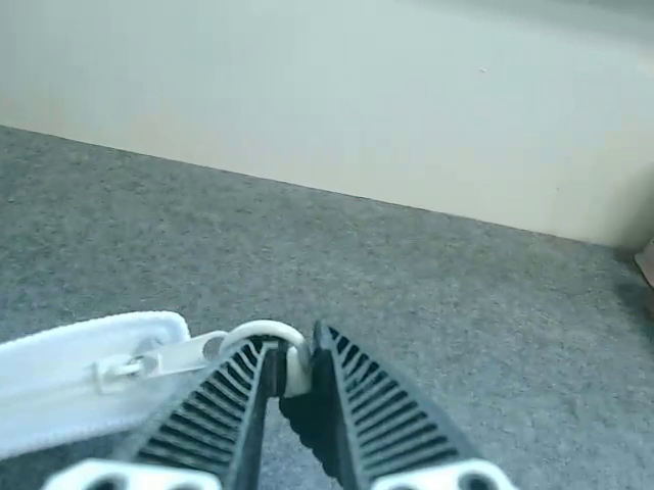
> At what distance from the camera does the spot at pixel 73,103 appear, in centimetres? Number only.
49.9
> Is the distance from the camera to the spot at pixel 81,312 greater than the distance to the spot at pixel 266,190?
No
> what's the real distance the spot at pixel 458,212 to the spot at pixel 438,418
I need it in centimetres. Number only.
47.1
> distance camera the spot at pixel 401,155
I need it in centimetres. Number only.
50.4
